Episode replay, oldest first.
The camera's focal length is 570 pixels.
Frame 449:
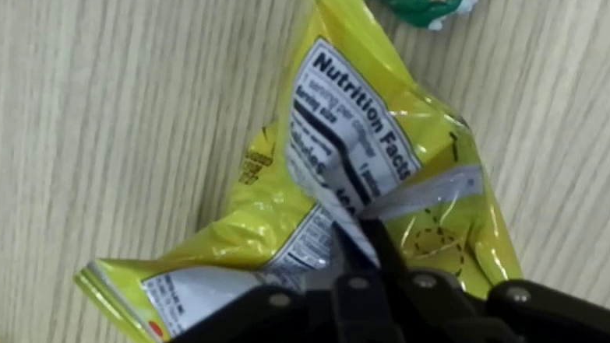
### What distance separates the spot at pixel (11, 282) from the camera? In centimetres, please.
About 20.9cm

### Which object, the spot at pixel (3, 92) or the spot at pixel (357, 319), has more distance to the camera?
The spot at pixel (3, 92)

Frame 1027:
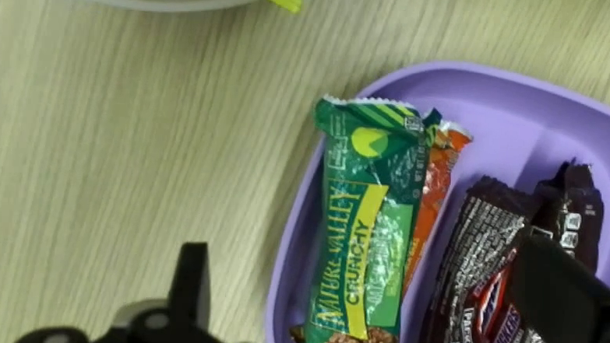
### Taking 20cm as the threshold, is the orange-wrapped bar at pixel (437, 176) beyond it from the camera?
Yes

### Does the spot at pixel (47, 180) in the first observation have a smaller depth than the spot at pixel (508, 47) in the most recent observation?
Yes

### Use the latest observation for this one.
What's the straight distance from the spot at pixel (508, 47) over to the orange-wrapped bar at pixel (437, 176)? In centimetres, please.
About 7.7cm

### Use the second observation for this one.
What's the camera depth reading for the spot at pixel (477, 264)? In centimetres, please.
About 27.3cm

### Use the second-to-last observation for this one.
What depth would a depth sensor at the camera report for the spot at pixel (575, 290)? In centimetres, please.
About 21.5cm

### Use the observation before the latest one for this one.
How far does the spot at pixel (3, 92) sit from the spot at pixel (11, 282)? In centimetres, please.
About 7.3cm

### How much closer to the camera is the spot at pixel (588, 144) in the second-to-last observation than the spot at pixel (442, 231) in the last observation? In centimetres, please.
9.4cm

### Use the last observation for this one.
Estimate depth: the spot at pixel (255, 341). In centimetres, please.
About 29.5cm

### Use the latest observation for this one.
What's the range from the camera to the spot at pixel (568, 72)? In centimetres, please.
About 29.3cm

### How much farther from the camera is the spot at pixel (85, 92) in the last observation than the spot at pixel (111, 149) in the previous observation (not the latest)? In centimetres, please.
6.6cm

